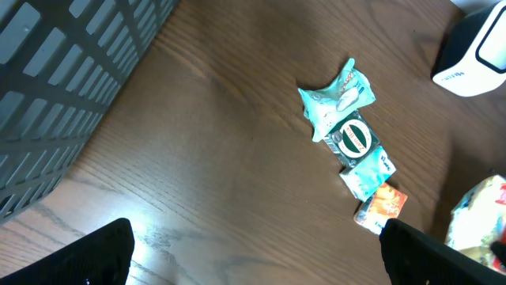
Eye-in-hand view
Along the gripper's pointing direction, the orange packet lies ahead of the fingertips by 23.0 centimeters.
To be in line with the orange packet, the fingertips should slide 19.1 centimeters right.
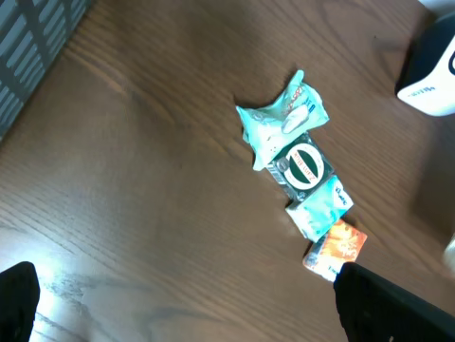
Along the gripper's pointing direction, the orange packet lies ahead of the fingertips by 23.1 centimeters.
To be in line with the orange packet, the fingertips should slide 19.1 centimeters right.
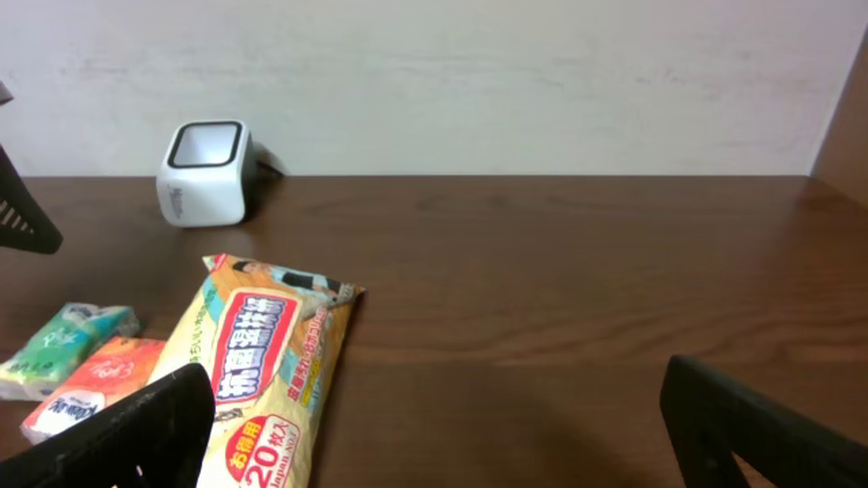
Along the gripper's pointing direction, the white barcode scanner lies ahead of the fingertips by 37.3 centimeters.
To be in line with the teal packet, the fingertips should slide 23.9 centimeters left.
